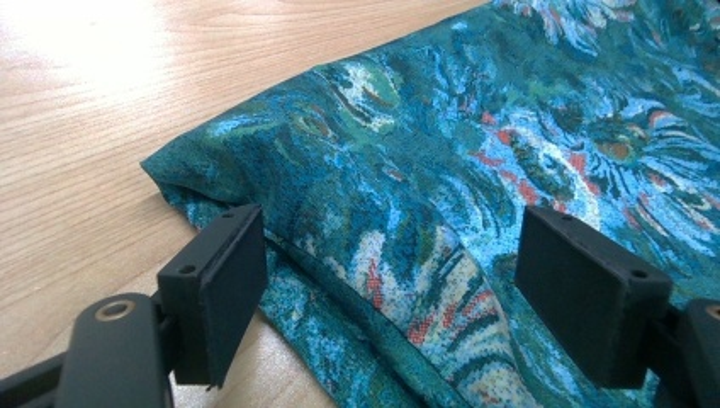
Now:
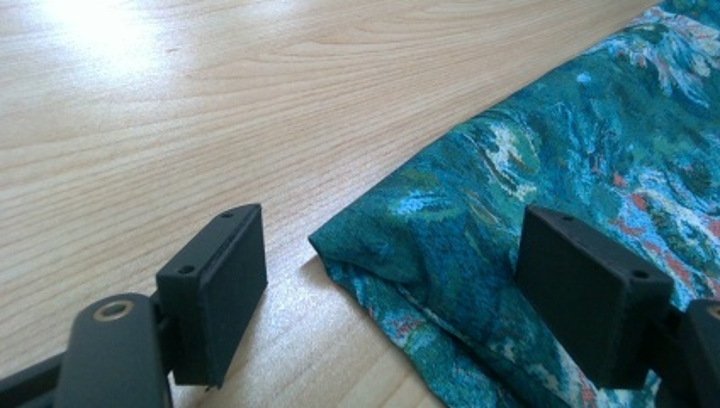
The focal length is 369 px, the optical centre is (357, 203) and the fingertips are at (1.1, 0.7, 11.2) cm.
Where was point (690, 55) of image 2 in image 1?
[585, 6]
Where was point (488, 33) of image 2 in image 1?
[414, 1]
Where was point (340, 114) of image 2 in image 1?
[252, 75]
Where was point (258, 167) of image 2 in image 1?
[167, 121]
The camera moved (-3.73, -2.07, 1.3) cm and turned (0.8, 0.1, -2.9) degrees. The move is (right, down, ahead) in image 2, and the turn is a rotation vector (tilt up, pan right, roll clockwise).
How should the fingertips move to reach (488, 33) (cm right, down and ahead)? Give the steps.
Same point in image 1: (414, 1)
Lens distortion: small
Without the rotation = (414, 1) rotated by (-0.8, -0.1, 2.9) degrees = (423, 11)
Shift in x = 423 - 488 = -65 px
Pixels from centre = 423 - 357 = 66 px
Depth = (focal length * move right - pixels from centre * move ahead) / shift = (369 * (-3.73) - 66 * 1.3) / (-65) = (-1376.37 - 85.8) / (-65) = -1462.17 / (-65) = 22.5 cm
Right of the camera = (x - centre x) * depth / focal length = (488 - 357) * 22.5 / 369 = 8.0 cm
Down from the camera = (y - centre y) * depth / focal length = (33 - 203) * 22.5 / 369 = -10.4 cm
From the fingertips = (right, down, depth) - fingertips = (8.0, -10.4, 22.5) - (1.1, 0.7, 11.2) = (6.9, -11.1, 11.3) cm
Between the fingers? no
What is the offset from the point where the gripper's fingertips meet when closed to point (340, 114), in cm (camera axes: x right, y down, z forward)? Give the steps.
Same point in image 1: (252, 75)
Lens distortion: small
Without the rotation = (252, 75) rotated by (-0.8, -0.1, 2.9) degrees = (258, 76)
Shift in x = 258 - 340 = -82 px
Pixels from centre = 258 - 357 = -99 px
Depth = (focal length * move right - pixels from centre * move ahead) / shift = (369 * (-3.73) - (-99) * 1.3) / (-82) = (-1376.37 - (-128.7)) / (-82) = -1247.67 / (-82) = 15.2 cm
Right of the camera = (x - centre x) * depth / focal length = (340 - 357) * 15.2 / 369 = -0.7 cm
Down from the camera = (y - centre y) * depth / focal length = (114 - 203) * 15.2 / 369 = -3.7 cm
From the fingertips = (right, down, depth) - fingertips = (-0.7, -3.7, 15.2) - (1.1, 0.7, 11.2) = (-1.8, -4.4, 4.0) cm
Between the fingers? no
